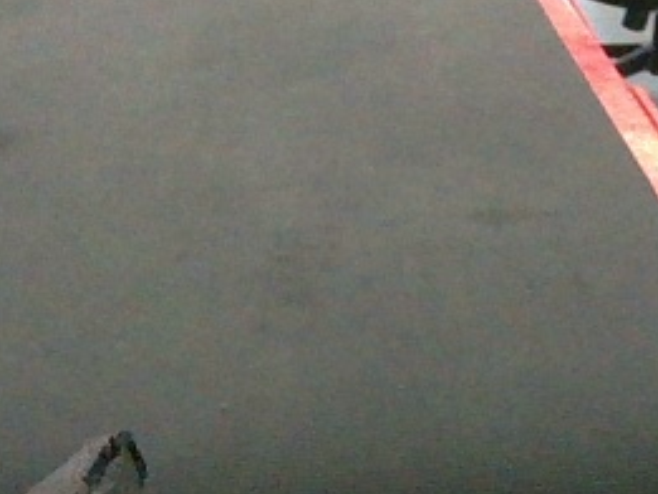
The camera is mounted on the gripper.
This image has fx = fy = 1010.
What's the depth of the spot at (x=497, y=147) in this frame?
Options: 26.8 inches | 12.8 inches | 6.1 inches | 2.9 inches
26.8 inches
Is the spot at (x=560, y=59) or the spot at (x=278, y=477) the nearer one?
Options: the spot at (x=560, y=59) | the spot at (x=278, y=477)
the spot at (x=278, y=477)
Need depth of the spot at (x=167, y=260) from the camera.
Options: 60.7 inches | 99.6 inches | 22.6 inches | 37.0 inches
22.6 inches
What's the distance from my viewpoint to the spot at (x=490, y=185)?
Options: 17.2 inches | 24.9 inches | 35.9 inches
24.9 inches
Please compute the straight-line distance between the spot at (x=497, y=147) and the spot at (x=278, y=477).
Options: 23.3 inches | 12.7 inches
12.7 inches
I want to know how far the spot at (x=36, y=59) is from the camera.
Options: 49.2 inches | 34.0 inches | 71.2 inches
34.0 inches
